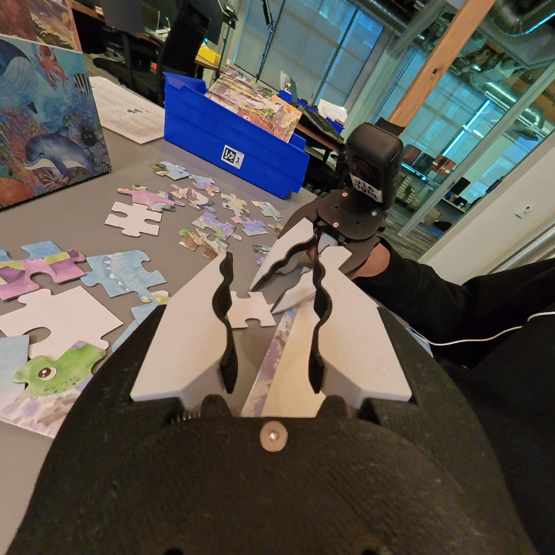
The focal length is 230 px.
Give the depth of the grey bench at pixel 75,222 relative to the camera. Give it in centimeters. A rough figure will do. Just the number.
21
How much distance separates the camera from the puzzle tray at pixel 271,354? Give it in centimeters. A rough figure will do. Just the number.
21
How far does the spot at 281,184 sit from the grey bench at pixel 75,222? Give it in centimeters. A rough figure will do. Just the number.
36
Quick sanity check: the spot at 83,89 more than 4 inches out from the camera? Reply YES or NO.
YES.
